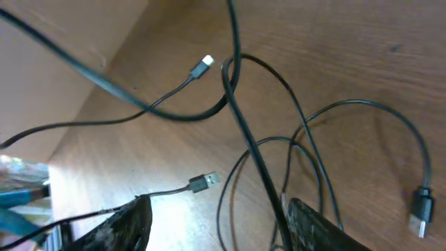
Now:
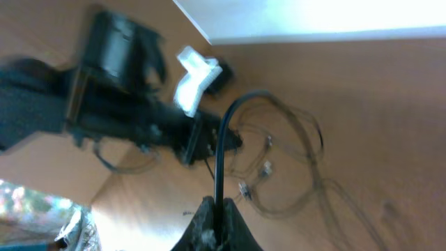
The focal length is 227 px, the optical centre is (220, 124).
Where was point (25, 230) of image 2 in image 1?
[17, 179]
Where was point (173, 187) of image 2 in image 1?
[124, 146]
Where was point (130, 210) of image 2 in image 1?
[81, 172]
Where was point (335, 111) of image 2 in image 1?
[345, 34]
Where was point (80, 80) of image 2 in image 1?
moved
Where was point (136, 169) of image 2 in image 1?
[91, 122]
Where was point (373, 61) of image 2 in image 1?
out of view
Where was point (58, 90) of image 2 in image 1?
moved
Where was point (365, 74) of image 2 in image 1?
out of view
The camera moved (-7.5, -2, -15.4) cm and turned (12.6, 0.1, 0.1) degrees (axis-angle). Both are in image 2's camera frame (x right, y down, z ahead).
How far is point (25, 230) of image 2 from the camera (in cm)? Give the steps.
Same point in image 1: (17, 179)
Lens distortion: small
Corrected for the turn = (17, 179) rotated by (-12.6, -0.1, -0.1) degrees = (-1, 236)
Disparity in x = -1 - 25 = -26 px
Pixels from centre = -1 - 220 = -221 px
Depth = (focal length * move right - pixels from centre * move ahead) / disparity = (227 * (-7.5) - (-221) * (-15.4)) / (-26) = (-1702.5 - 3403.4) / (-26) = -5105.9 / (-26) = 196.4 cm
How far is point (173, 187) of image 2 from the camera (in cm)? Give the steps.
Same point in image 1: (124, 146)
Lens distortion: small
Corrected for the turn = (124, 146) rotated by (-12.6, -0.1, -0.1) degrees = (119, 199)
Disparity in x = 119 - 173 = -54 px
Pixels from centre = 119 - 220 = -101 px
Depth = (focal length * move right - pixels from centre * move ahead) / disparity = (227 * (-7.5) - (-101) * (-15.4)) / (-54) = (-1702.5 - 1555.4) / (-54) = -3257.9 / (-54) = 60.3 cm
